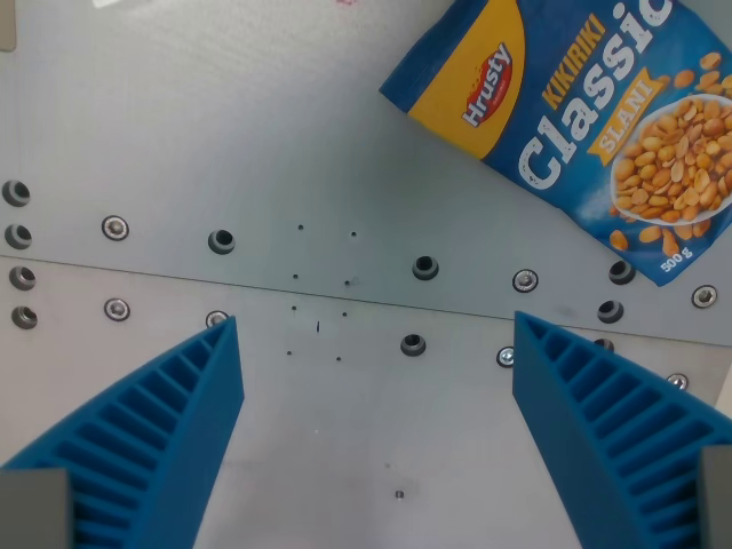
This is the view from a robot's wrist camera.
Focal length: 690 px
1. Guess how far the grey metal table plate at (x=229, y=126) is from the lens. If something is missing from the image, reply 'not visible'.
0.441 meters
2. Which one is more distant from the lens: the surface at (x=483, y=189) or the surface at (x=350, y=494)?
the surface at (x=350, y=494)
